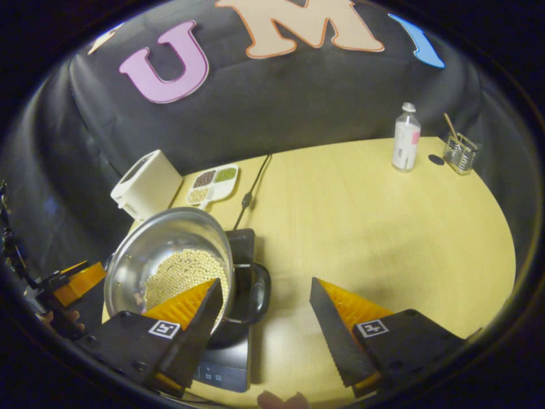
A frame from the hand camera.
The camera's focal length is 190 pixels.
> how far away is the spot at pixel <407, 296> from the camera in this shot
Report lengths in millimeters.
~187 mm
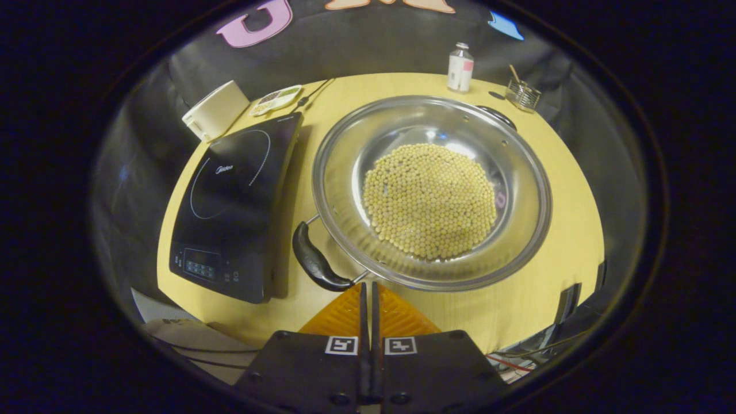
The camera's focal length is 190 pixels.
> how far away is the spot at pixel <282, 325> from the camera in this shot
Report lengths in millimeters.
~184 mm
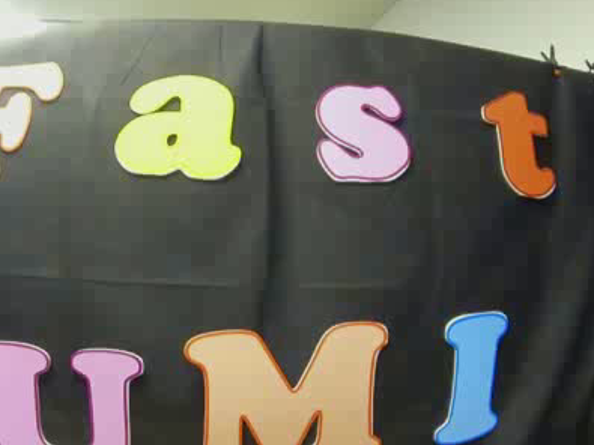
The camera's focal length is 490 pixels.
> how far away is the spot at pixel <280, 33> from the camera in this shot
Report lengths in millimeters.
~919 mm
